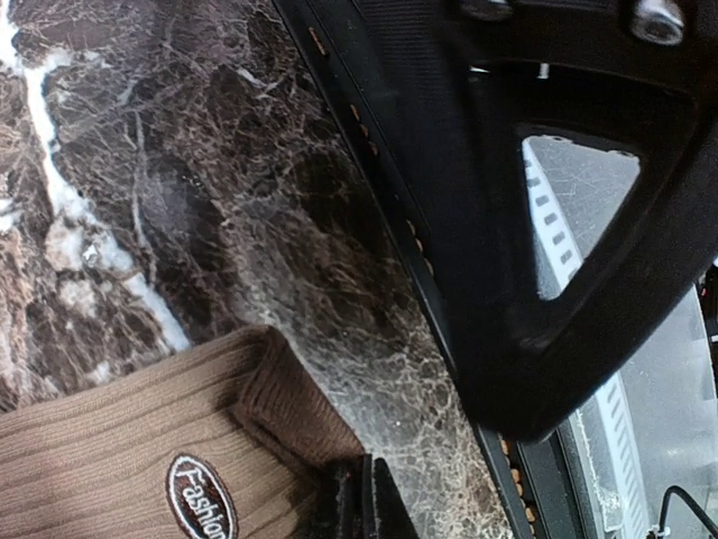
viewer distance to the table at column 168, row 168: 4 in.
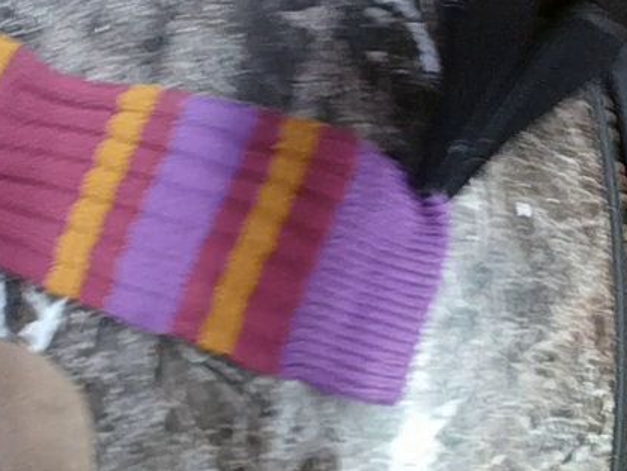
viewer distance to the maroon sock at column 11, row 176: 6 in.
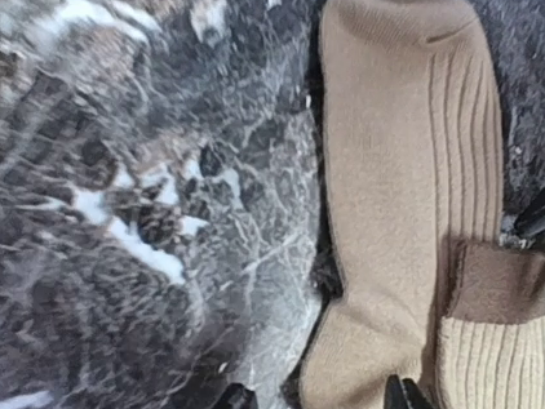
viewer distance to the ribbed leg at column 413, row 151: 6 in.
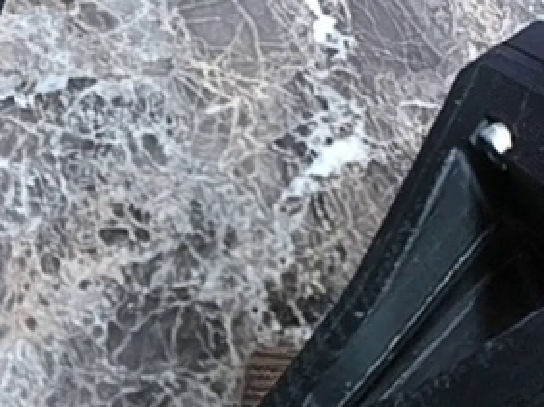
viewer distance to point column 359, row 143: 6 in.
